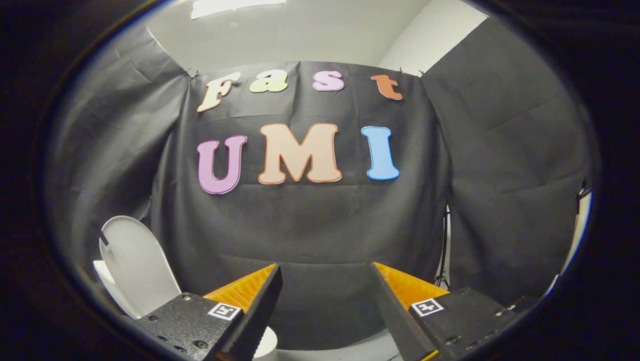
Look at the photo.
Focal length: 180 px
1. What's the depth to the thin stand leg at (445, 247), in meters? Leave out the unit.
0.818
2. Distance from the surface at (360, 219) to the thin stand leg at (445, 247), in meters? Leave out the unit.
0.646
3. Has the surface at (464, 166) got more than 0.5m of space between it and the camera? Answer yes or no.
Yes
